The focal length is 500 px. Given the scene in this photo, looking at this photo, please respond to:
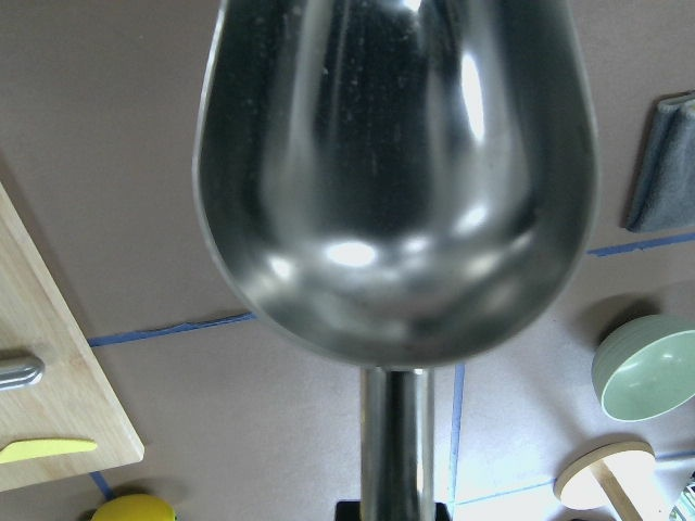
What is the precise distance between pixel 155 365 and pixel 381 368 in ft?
1.309

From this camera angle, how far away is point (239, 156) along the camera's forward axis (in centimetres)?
13.7

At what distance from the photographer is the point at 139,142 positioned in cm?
34.0

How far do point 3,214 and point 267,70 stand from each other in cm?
29.0

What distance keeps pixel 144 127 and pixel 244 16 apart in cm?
22.3

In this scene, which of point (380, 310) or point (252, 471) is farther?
point (252, 471)

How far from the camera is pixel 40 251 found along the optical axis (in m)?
0.371

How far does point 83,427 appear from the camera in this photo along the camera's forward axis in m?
0.457

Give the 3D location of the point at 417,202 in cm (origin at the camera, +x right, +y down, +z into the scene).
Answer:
(1.8, -1.5, 13.2)

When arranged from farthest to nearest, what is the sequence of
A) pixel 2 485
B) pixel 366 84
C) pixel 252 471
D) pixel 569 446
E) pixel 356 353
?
1. pixel 569 446
2. pixel 252 471
3. pixel 2 485
4. pixel 366 84
5. pixel 356 353

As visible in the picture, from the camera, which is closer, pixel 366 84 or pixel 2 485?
pixel 366 84

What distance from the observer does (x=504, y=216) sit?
0.434 ft

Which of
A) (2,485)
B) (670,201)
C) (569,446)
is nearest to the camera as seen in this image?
(670,201)

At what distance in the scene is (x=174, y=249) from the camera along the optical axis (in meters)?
0.391

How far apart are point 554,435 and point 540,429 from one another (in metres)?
0.032

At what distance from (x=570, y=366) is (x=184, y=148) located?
0.470 metres

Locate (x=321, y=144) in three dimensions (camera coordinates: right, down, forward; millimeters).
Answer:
(-7, -30, 133)

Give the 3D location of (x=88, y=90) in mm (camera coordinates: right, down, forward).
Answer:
(-164, -106, 316)

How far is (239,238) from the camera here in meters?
0.133

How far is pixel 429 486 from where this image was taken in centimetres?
10.6

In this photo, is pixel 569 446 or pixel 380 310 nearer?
pixel 380 310

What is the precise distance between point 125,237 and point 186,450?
0.265 meters

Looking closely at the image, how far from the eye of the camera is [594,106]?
1.280ft
